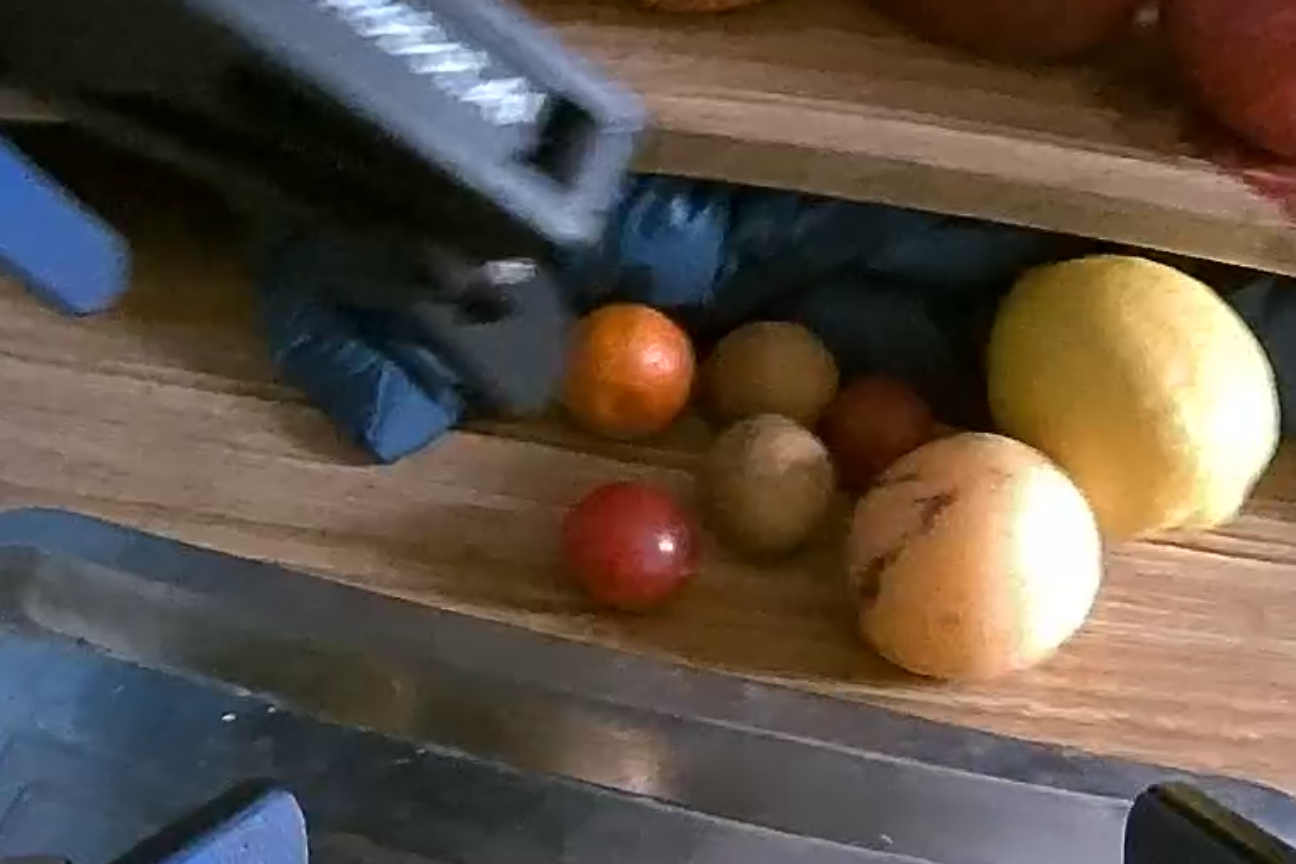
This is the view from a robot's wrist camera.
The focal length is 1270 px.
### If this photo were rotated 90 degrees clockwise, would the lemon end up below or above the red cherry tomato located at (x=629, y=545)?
below

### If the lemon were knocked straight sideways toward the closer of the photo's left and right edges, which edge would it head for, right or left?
right

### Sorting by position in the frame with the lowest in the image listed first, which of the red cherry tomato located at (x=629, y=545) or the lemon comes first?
the red cherry tomato

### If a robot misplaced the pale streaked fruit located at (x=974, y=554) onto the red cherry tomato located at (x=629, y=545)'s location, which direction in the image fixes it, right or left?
right

